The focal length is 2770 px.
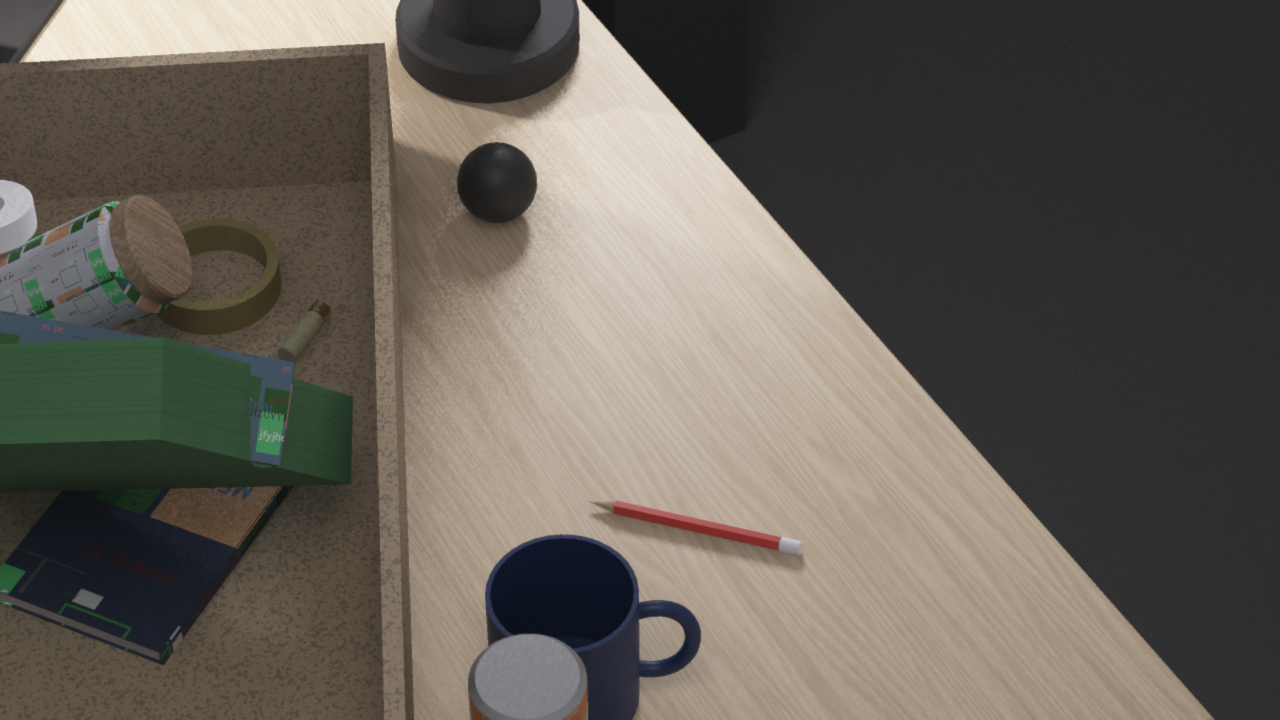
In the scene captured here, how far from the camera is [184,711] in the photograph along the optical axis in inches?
65.31

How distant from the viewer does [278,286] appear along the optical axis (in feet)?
6.237

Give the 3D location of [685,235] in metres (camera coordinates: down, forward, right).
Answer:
(-0.088, 1.952, 0.032)

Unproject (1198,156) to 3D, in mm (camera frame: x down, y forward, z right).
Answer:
(-236, 3207, 647)

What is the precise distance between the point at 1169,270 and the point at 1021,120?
290 millimetres

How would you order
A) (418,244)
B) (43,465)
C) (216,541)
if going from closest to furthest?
(43,465), (216,541), (418,244)

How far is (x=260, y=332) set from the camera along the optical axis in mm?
1882

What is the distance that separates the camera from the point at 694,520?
175.6 cm

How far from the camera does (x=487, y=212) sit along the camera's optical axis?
76.05 inches

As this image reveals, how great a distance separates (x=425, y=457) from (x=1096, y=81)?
169.1cm

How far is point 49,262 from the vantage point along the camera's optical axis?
69.93 inches

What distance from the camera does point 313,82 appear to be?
191.9cm

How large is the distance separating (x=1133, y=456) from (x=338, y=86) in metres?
1.235

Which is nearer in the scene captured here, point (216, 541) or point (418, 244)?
point (216, 541)

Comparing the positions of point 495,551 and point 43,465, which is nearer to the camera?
point 43,465

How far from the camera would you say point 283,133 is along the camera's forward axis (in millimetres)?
1949

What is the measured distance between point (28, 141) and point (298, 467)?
435mm
